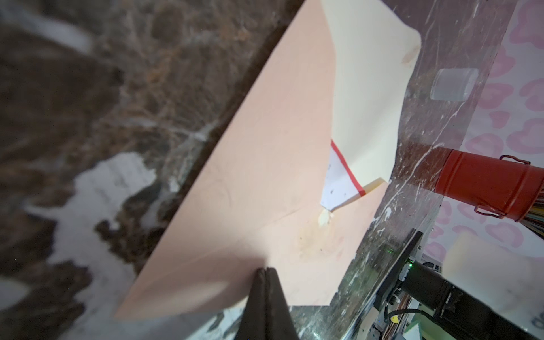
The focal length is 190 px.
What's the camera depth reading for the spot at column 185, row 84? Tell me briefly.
Roughly 5.0cm.
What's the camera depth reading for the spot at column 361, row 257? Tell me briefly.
Roughly 20.5cm.
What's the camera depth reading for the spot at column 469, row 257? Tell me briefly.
Roughly 8.1cm.
